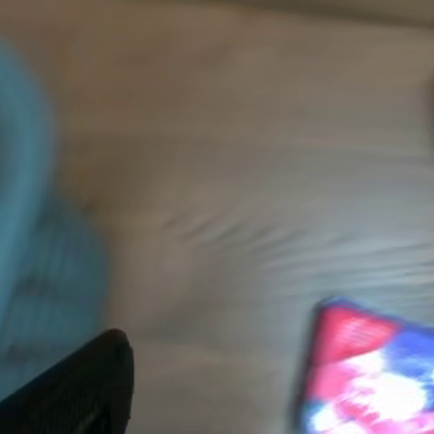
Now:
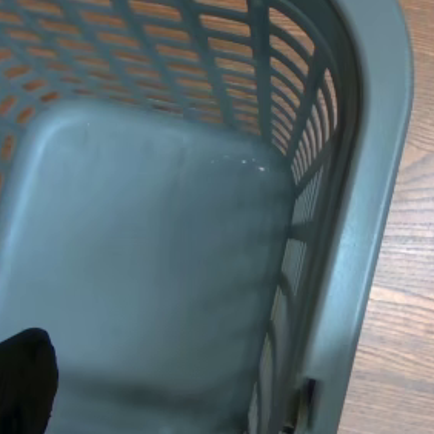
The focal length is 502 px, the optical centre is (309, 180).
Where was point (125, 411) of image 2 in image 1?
out of view
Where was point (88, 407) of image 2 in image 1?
out of view
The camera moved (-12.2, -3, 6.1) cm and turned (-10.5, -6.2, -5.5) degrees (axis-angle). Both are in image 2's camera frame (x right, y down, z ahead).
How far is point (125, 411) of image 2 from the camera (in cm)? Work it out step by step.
In image 1: out of view, so can't triangulate
Depth by eye ≈ 39.1 cm
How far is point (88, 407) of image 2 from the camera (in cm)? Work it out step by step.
In image 1: out of view, so can't triangulate
Depth by eye ≈ 39.1 cm
